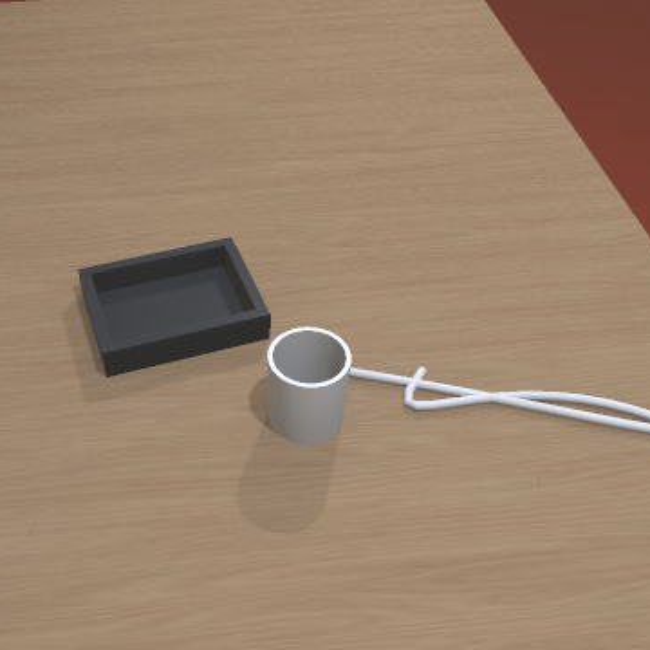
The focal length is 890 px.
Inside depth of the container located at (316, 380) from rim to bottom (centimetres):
4
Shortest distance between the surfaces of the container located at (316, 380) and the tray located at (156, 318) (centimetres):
4
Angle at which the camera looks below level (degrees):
44
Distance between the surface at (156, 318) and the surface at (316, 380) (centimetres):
10
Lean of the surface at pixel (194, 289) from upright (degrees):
90
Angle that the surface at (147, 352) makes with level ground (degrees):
89
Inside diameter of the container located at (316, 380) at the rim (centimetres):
3
